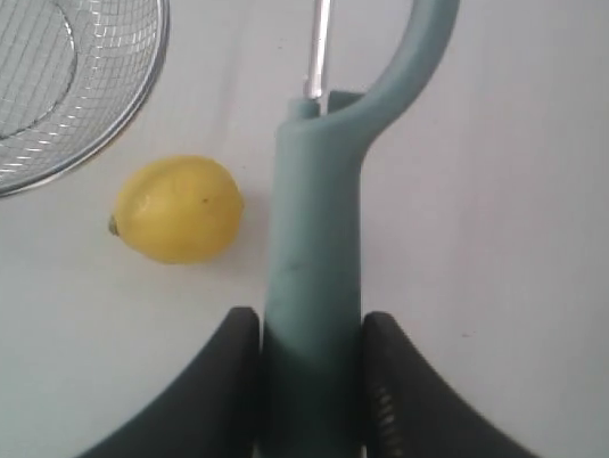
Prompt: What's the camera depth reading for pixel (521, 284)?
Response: 36.8 cm

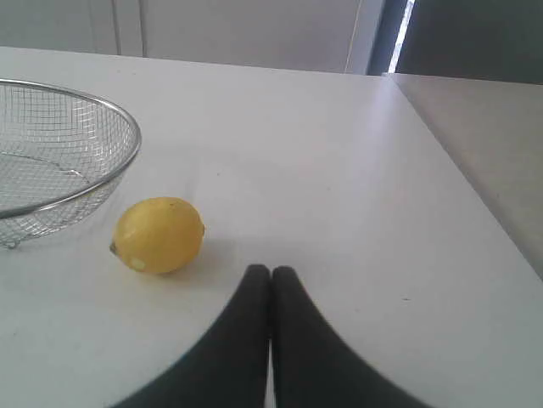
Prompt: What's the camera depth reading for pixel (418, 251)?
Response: 35.8 cm

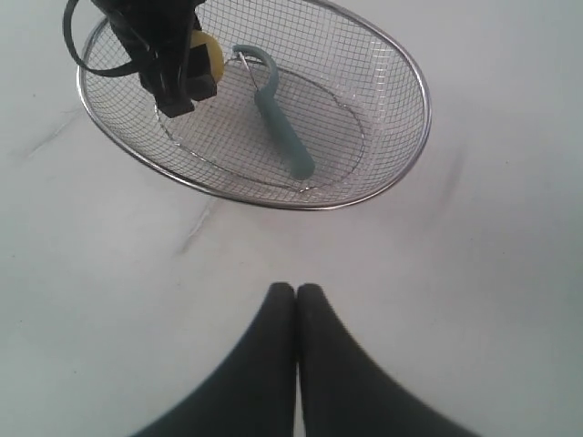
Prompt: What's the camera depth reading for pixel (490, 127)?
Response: 43.0 cm

